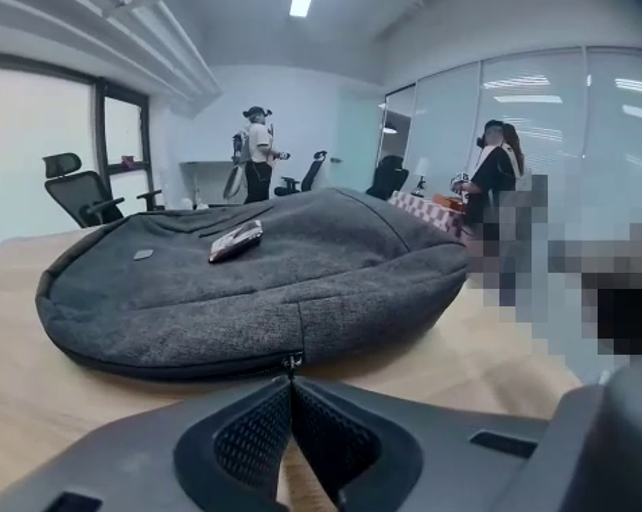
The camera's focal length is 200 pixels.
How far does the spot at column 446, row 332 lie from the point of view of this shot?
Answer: 20.3 cm
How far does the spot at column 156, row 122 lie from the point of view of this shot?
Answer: 177.0 cm
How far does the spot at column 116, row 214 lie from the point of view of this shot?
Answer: 102.5 cm
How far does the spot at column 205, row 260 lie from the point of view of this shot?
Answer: 20.4 cm
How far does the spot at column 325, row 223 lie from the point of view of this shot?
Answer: 21.7 cm
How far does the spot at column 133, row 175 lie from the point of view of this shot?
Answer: 165.9 cm
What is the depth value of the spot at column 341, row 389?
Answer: 7.5 cm
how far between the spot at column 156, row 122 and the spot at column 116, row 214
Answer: 159.7 cm
